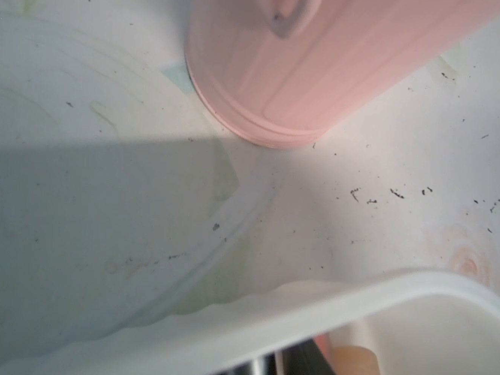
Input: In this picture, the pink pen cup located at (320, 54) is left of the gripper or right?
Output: Right
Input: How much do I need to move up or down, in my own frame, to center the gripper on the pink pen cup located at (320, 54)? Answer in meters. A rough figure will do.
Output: 0.09 m up
